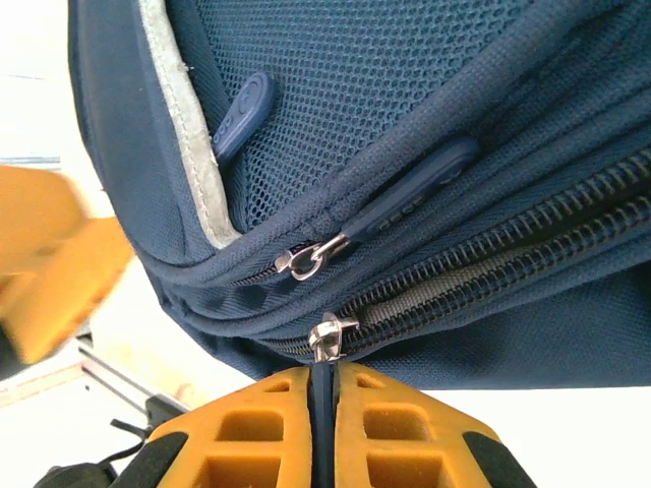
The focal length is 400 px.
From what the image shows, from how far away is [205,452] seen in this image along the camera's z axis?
58mm

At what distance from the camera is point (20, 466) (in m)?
0.510

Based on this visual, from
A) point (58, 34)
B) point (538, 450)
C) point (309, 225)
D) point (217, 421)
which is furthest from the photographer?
point (58, 34)

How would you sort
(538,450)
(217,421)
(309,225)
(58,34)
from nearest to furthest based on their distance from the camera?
(217,421), (309,225), (538,450), (58,34)

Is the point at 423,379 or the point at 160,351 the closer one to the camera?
the point at 423,379

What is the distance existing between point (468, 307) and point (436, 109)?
4.6 centimetres

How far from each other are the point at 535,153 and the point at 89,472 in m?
0.418

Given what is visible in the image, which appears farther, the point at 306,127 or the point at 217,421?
the point at 306,127

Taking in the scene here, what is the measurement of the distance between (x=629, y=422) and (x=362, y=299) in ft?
0.425

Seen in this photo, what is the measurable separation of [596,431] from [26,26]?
2.104ft

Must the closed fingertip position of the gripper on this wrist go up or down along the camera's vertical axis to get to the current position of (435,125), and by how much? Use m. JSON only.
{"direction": "up", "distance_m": 0.061}

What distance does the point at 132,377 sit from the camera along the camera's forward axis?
1.578ft

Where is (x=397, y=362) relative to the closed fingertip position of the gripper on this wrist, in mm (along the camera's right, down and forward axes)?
(19, -1, 20)

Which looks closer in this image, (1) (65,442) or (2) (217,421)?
(2) (217,421)

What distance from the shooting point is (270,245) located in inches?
3.98

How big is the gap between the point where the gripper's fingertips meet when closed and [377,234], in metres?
0.040

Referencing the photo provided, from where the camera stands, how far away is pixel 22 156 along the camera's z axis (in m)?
0.470

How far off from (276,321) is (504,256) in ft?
0.198

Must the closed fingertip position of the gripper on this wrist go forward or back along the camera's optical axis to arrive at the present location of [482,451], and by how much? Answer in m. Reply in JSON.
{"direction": "back", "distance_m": 0.035}

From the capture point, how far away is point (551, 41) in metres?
0.074

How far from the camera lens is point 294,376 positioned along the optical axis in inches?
3.31

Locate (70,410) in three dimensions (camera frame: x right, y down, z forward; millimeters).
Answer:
(-360, 235, 550)

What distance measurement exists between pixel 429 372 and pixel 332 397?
48 mm

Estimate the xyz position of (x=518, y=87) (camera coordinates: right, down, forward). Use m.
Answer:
(0.039, -0.032, 0.080)

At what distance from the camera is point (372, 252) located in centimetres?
9.8

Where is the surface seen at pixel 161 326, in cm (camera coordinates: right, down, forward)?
(-16.9, 8.6, 40.3)

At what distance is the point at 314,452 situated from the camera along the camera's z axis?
0.064 meters
